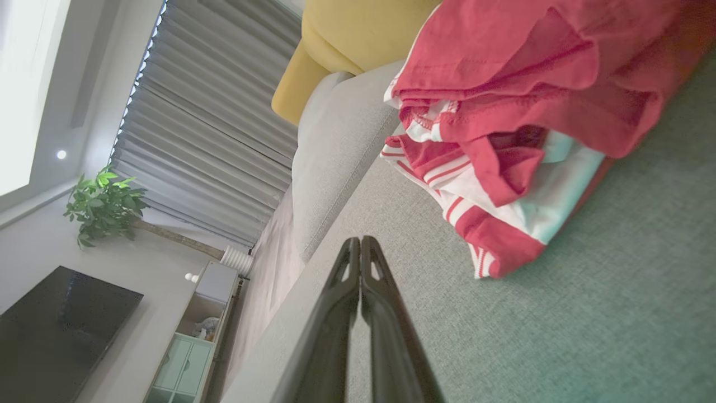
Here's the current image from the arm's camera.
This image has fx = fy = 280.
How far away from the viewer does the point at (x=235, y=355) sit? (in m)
Around 2.162 meters.

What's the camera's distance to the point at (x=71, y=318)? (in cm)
199.5 centimeters from the camera.

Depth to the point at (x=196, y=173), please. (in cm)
Close to 353.8 centimeters.

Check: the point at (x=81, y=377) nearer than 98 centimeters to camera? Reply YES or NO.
NO

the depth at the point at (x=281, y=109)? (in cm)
Close to 269.6 centimeters.

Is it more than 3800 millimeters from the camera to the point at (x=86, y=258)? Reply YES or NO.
NO

